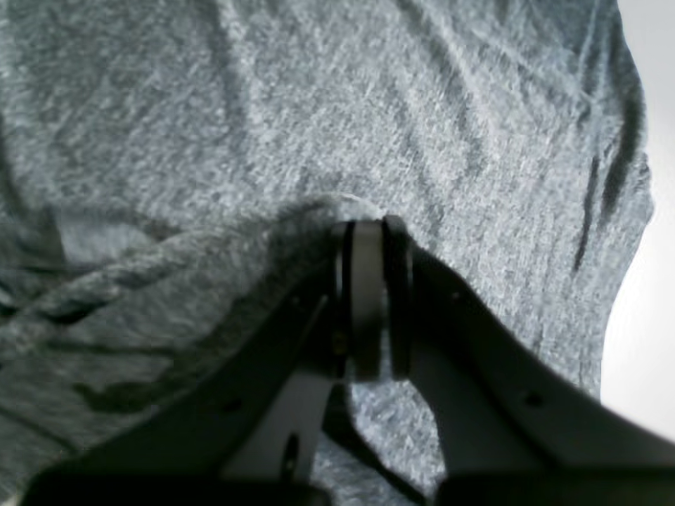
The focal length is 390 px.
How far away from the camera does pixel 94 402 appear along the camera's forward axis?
138 millimetres

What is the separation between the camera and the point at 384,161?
193mm

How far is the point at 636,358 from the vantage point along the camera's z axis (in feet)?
0.676

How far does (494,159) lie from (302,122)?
0.105 meters

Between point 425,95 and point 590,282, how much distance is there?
14.1cm

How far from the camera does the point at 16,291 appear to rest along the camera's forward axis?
152 millimetres

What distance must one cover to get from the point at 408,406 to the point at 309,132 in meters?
0.133

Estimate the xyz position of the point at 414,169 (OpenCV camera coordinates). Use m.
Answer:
(0.040, -0.043, 0.195)

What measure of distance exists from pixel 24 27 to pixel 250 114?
9.4cm

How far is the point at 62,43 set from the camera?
0.560 ft

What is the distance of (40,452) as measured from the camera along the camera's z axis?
5.16 inches

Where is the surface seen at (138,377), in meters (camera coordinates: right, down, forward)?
(-0.068, 0.043, 0.140)

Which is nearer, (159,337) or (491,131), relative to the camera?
(159,337)

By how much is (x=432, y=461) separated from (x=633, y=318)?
0.150 meters

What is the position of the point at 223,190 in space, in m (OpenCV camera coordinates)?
(-0.048, -0.027, 0.171)

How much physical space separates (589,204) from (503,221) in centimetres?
6.2

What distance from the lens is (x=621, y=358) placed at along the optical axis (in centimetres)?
20.3

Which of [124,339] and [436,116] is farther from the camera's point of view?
[436,116]

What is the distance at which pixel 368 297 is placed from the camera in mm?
92

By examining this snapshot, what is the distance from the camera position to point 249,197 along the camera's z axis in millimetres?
172

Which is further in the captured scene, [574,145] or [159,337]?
[574,145]
